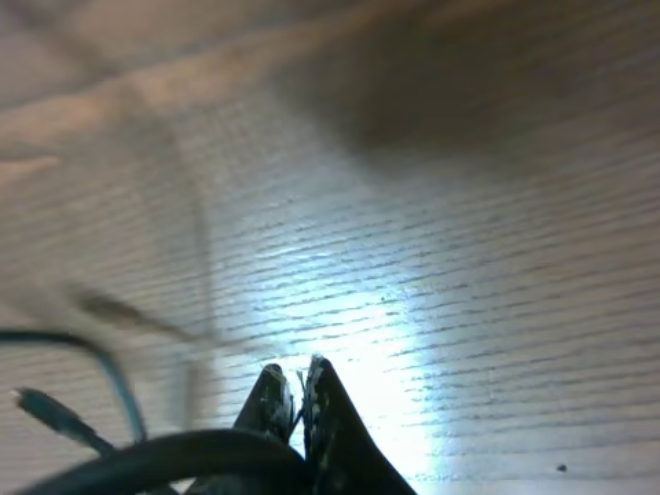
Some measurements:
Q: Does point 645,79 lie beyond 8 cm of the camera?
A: yes
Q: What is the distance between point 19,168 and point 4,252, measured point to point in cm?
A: 4.0 cm or so.
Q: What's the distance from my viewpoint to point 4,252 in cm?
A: Looks like 17.9 cm.
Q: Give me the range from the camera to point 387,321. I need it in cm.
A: Estimated at 16.3 cm.
